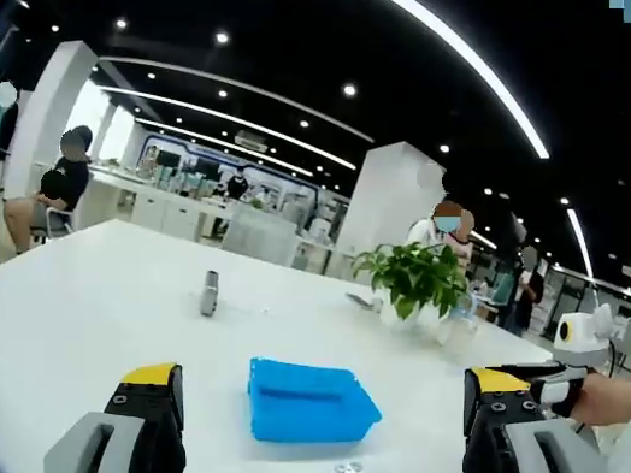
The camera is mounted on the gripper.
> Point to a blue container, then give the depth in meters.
column 310, row 397, 0.34 m
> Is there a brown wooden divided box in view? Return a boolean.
False
